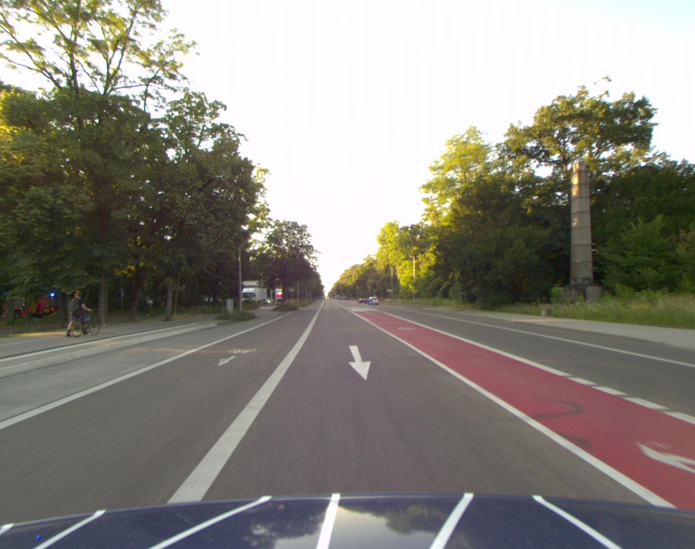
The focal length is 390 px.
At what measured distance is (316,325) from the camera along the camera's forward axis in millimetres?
21699

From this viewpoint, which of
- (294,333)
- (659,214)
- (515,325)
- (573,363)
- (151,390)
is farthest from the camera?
(659,214)

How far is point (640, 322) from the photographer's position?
61.9 ft

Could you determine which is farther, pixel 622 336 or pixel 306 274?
pixel 306 274

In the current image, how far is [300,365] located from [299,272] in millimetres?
38282

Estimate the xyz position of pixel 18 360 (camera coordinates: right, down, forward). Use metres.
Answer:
(-9.06, 2.37, 10.40)

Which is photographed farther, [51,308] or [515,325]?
[51,308]

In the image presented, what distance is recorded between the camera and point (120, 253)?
2212 centimetres

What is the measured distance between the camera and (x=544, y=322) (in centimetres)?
2197

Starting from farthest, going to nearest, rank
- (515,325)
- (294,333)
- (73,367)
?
(515,325) → (294,333) → (73,367)

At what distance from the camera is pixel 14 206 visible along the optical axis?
19.5 m

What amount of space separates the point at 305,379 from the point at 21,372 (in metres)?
7.17

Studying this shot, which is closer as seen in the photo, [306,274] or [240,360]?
[240,360]

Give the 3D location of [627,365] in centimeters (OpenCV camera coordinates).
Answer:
(642, 212, 910)

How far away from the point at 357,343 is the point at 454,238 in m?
21.6

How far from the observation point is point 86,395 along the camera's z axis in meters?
7.08

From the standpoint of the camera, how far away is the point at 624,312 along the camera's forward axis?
20.6 meters

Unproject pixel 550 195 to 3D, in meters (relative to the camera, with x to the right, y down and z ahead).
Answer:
(17.31, -6.63, 34.68)

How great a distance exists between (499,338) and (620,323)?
30.4 feet

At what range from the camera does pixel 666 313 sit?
17.8 meters

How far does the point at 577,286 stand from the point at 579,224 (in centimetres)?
501

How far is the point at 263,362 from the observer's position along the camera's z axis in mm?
10110

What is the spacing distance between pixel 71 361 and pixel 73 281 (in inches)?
483
